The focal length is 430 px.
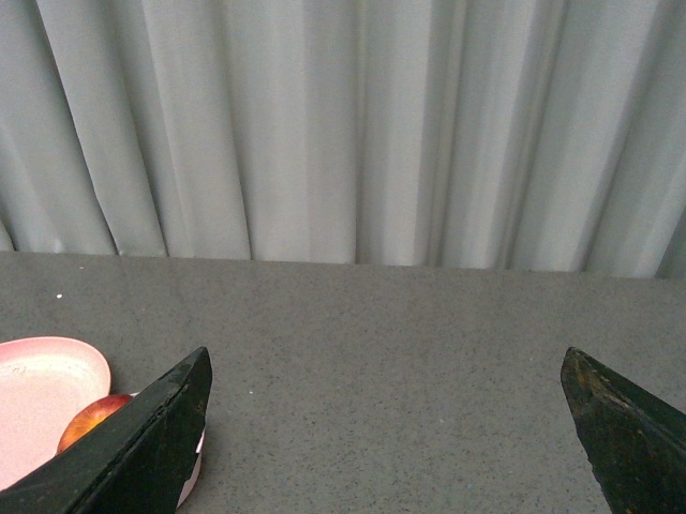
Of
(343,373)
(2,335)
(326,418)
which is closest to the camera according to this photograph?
(326,418)

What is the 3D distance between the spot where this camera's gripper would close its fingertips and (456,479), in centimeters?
33.9

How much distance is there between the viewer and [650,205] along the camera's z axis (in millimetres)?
627

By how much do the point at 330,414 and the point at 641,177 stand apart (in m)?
0.565

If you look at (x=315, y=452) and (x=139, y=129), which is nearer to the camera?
(x=315, y=452)

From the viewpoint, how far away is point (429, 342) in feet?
1.745

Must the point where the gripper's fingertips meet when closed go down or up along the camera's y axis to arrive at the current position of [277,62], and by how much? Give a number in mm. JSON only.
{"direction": "up", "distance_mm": 279}

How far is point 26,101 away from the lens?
1.857 ft

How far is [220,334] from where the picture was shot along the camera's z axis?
54.5 cm

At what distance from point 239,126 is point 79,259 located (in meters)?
0.361

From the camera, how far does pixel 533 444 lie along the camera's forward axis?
40.6 centimetres

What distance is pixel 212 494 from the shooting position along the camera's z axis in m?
0.366

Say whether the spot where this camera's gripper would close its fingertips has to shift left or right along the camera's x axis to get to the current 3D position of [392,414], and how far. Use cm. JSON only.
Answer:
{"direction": "right", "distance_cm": 4.3}

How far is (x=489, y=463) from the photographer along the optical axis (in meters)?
0.391

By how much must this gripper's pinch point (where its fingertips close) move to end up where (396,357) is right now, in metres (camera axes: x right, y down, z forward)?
(0.055, 0.091, 0.409)

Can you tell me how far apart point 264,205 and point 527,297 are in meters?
0.417

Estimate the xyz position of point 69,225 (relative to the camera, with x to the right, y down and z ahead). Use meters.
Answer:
(-0.440, -0.059, 0.678)

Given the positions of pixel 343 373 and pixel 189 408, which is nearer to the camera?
pixel 189 408

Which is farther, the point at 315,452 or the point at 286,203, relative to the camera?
the point at 286,203

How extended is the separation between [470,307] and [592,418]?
1.717ft

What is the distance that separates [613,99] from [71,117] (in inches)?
28.79

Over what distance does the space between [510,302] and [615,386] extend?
0.556 metres

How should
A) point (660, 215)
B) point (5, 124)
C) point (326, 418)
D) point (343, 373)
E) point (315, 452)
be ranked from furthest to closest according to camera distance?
1. point (660, 215)
2. point (5, 124)
3. point (343, 373)
4. point (326, 418)
5. point (315, 452)

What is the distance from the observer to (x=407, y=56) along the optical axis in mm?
537

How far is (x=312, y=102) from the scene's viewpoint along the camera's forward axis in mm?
561

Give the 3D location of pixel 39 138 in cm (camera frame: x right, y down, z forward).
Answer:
(-42.7, -17.4, 59.3)

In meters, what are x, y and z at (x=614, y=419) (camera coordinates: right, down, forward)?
(0.052, 0.030, 0.081)
